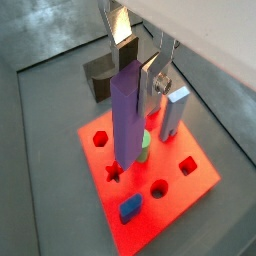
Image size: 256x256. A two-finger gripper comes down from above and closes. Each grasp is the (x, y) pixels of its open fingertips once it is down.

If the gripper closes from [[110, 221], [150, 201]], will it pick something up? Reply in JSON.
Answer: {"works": true}

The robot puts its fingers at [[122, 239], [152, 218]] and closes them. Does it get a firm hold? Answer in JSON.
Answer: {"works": false, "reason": "misses"}

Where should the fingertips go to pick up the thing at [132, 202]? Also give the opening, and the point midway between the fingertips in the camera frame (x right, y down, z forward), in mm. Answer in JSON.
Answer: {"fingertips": [[125, 197], [135, 224]], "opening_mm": 37, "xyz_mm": [10, 107, 273]}

